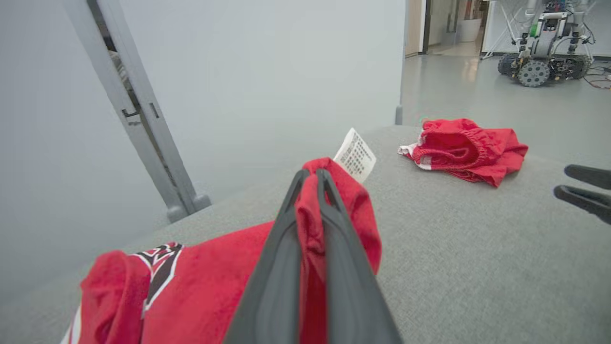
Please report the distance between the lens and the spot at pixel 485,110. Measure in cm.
165.2 cm.

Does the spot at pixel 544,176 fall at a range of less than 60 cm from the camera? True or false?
True.

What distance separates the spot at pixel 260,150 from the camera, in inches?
28.9 in.

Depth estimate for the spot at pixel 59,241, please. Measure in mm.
484 mm.

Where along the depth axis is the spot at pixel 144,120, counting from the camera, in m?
0.523 m.

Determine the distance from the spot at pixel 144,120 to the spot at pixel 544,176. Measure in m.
0.769 m.

